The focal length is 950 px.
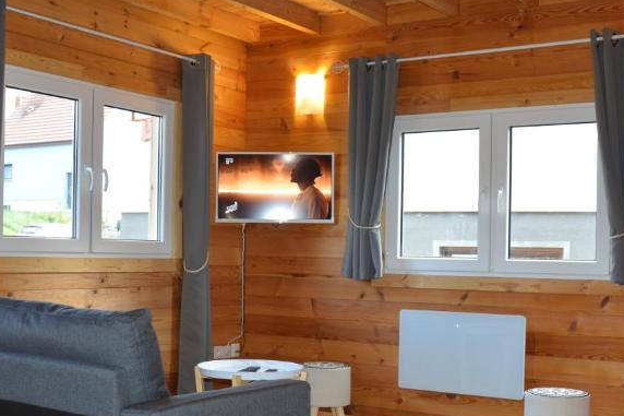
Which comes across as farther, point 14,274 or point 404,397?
point 404,397

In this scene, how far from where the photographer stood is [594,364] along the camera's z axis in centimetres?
545

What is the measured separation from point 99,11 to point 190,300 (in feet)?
6.10

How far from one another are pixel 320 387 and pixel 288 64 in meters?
2.35

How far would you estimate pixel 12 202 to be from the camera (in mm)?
5223

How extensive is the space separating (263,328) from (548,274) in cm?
209

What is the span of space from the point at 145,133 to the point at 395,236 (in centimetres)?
175

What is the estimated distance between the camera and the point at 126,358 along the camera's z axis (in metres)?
2.75

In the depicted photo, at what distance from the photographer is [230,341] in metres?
6.65

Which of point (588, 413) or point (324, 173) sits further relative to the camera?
point (324, 173)

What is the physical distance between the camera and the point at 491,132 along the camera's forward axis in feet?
19.4

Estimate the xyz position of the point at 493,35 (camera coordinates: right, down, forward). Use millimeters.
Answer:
(1117, -1057, 5950)

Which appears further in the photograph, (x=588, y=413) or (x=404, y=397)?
(x=404, y=397)

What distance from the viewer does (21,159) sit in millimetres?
5295

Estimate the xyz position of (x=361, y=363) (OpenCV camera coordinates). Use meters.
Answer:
(0.33, 1.03, 6.25)

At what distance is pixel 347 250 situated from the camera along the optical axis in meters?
6.18

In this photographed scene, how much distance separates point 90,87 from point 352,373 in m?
2.50

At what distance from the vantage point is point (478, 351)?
18.6 ft

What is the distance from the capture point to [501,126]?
5874 millimetres

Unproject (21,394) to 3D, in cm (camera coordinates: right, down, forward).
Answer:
(-91, 58, 290)

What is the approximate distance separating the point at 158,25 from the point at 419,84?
1.71 metres
